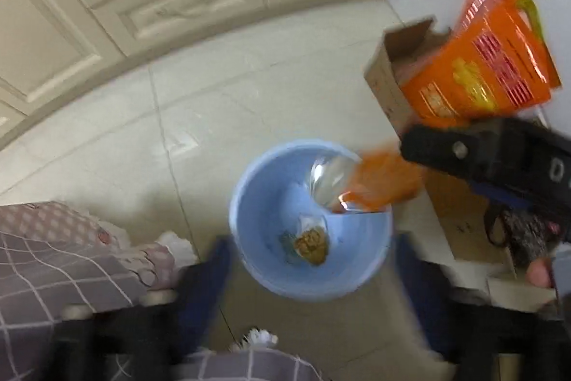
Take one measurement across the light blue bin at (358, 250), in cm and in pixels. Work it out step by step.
Actual size ≈ 25.2 cm
Opposite edges: (266, 153), (350, 291)
Size in pixels = sqrt((350 - 266)^2 + (291 - 153)^2) = 162 px
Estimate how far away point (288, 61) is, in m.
0.786
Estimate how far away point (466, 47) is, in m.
0.507
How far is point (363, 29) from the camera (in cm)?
83.6
